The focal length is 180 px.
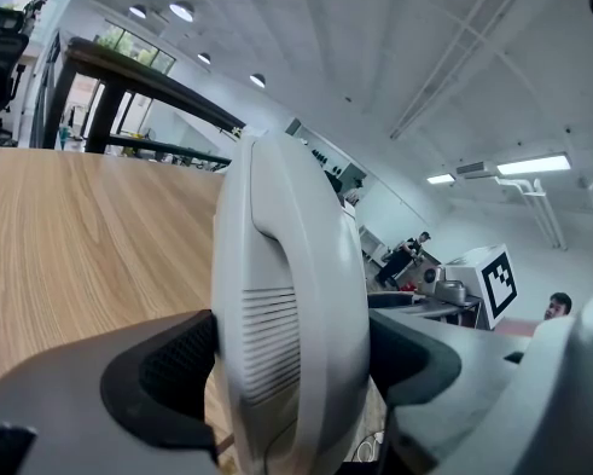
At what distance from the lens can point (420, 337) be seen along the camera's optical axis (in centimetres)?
5.8

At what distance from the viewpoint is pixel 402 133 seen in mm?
3843

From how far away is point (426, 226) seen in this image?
15.857ft

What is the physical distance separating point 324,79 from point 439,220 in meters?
5.271

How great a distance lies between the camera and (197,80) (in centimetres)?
494.1

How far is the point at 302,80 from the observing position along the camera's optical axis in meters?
4.524

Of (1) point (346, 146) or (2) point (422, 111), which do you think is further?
(1) point (346, 146)

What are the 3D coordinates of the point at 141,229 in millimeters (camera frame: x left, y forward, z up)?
(303, 292, 12)

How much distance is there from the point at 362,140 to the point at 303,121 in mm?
1909

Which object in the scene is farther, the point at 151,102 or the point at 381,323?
the point at 151,102

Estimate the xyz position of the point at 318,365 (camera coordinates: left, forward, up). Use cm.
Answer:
(-0.9, 6.6, -5.2)

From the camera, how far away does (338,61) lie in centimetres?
295.2

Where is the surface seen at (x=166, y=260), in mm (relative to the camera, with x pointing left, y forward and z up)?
(237, 289, -45)

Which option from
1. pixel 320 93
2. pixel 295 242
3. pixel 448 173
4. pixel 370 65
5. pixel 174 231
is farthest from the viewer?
pixel 320 93

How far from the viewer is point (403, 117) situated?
10.774 feet

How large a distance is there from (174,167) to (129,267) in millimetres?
470

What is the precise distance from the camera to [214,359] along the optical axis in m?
0.084

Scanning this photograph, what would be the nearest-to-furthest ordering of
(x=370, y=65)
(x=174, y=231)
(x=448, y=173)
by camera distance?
(x=174, y=231)
(x=370, y=65)
(x=448, y=173)

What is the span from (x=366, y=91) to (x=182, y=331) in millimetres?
5109

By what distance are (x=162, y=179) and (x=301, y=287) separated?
0.586 metres

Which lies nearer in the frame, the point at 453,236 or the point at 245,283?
the point at 245,283

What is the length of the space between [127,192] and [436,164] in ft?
18.593

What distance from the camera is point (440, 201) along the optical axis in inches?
181.05
